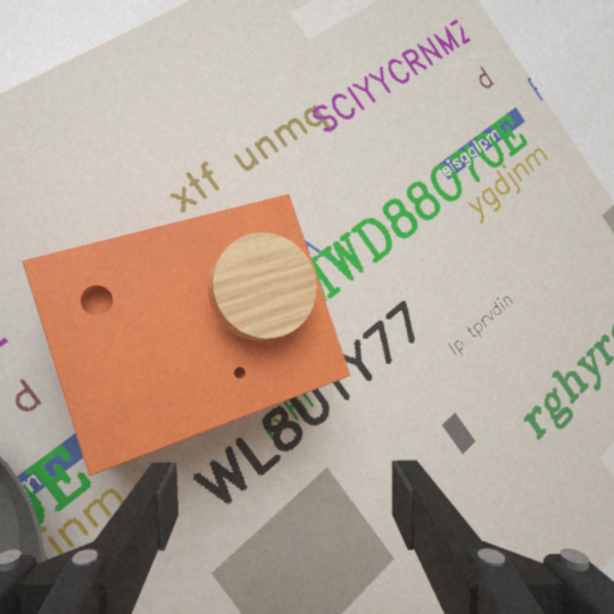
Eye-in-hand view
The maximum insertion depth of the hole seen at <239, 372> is 0.008 m.
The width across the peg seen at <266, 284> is 0.043 m.
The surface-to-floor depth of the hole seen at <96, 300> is 0.008 m.
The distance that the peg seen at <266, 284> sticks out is 0.014 m.
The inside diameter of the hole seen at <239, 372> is 0.005 m.
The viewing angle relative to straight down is 21°.
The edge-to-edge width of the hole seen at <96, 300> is 0.012 m.
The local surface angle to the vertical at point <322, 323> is 90°.
